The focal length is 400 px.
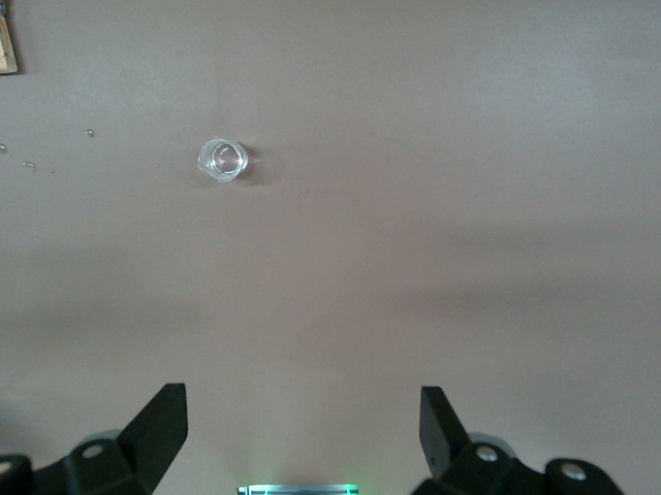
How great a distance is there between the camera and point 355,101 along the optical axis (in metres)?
0.49

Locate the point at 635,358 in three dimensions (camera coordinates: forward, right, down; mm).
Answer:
(595, 454, 165)

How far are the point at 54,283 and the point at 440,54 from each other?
1.958 feet

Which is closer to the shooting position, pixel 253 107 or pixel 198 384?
pixel 253 107

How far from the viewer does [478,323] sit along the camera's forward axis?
1.891 feet

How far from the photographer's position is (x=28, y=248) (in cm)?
54.0

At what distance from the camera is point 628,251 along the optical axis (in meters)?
0.55

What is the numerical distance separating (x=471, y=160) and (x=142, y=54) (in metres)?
0.43

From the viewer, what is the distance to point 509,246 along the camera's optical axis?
21.50 inches

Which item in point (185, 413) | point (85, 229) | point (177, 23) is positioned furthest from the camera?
point (85, 229)

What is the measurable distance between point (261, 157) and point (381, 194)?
0.16 metres

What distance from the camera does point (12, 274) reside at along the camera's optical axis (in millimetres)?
549

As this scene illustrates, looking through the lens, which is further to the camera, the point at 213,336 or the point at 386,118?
the point at 213,336

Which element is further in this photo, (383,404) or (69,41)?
(383,404)

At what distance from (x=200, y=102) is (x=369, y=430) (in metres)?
0.53

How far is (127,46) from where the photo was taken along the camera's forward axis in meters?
0.47

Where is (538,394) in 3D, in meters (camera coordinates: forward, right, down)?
(0.610, 0.315, 0.224)

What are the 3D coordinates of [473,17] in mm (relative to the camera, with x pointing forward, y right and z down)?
(470, 166, -276)

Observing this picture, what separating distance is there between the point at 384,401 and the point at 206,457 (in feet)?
0.98

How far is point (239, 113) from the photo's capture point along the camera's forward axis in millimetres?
496

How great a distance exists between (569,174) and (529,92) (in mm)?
121

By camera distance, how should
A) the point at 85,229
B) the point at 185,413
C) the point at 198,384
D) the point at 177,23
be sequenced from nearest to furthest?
the point at 185,413
the point at 177,23
the point at 85,229
the point at 198,384

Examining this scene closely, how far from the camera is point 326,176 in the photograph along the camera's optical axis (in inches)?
20.39
